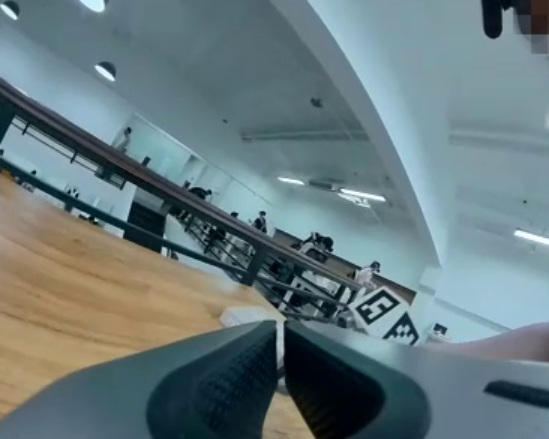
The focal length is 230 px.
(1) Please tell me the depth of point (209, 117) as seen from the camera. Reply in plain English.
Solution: About 5.58 metres from the camera.
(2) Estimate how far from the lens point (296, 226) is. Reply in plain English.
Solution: Close to 6.26 metres.
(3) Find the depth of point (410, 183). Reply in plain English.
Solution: 2.10 metres or so.
